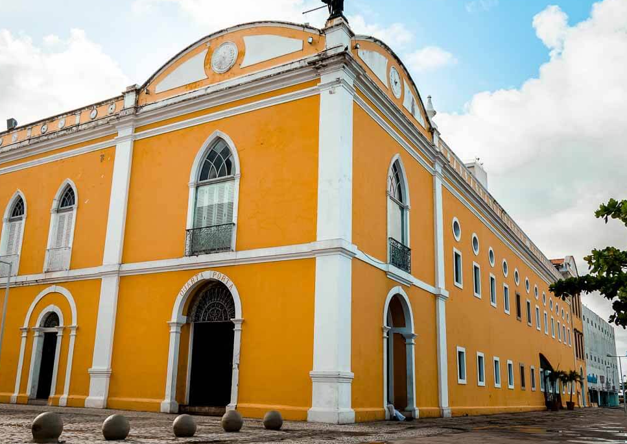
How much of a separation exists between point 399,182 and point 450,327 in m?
5.87

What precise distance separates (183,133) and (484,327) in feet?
48.3

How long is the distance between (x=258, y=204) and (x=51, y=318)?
336 inches

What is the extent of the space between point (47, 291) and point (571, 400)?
118 feet

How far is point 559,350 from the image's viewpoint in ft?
135

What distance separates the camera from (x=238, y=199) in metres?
15.7

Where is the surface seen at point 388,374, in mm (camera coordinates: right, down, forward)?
(2147, 4328, 16663)

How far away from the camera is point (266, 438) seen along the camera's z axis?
9215 millimetres

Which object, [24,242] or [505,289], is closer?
[24,242]

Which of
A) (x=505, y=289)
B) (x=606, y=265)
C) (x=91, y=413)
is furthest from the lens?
(x=505, y=289)

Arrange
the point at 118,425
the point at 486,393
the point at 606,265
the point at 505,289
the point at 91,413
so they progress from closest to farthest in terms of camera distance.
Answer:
the point at 118,425 < the point at 606,265 < the point at 91,413 < the point at 486,393 < the point at 505,289

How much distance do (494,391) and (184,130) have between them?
16995 millimetres

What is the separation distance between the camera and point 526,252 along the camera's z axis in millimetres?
34096

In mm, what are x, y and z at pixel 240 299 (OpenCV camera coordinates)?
(-1837, 1947, 14829)

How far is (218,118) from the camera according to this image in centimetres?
1674

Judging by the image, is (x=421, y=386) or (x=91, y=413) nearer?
(x=91, y=413)

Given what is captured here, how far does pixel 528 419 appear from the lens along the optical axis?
20.3 m

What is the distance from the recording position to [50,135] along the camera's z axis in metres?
20.5

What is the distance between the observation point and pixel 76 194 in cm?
1935

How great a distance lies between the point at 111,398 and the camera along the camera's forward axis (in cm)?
1648

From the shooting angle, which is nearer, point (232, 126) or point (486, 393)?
point (232, 126)

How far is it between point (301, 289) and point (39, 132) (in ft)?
42.2

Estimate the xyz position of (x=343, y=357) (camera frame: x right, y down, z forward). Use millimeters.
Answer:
(684, 3015, 13087)
